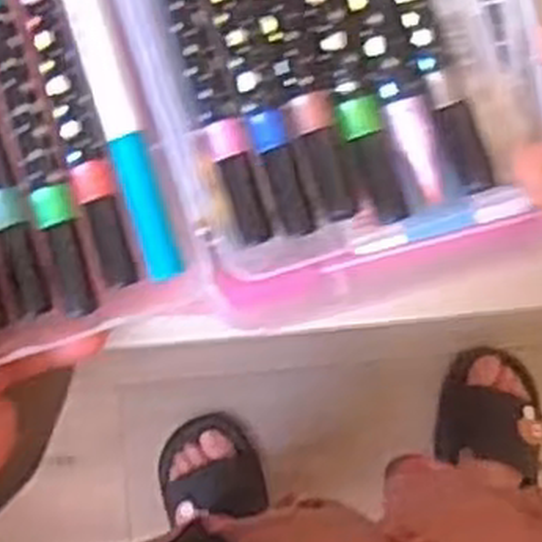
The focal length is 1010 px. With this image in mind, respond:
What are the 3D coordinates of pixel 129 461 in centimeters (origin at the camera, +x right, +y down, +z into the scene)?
(-14.9, 19.6, 109.2)

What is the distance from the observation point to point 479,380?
3.673 ft

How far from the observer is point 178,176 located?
332 mm

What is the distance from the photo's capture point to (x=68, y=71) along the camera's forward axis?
0.331 metres

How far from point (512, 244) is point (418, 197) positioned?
5.0 centimetres

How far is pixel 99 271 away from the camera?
0.333 metres

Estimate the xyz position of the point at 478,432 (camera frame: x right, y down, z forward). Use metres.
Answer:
(0.214, 0.164, 1.103)

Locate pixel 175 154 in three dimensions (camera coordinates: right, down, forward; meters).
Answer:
(-0.032, -0.039, 0.333)

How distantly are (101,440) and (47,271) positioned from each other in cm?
77.6

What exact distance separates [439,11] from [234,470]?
799mm

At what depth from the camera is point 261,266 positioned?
34.8 cm

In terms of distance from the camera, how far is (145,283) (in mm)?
334

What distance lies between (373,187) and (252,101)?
0.162 ft

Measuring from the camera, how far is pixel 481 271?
370 mm

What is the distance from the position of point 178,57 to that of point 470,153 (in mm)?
102

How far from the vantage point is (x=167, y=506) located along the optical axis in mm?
1084

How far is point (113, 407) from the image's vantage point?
1079 millimetres

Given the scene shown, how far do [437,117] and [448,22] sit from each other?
3.3 centimetres

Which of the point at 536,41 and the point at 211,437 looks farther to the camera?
the point at 211,437

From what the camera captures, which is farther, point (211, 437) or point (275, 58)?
point (211, 437)
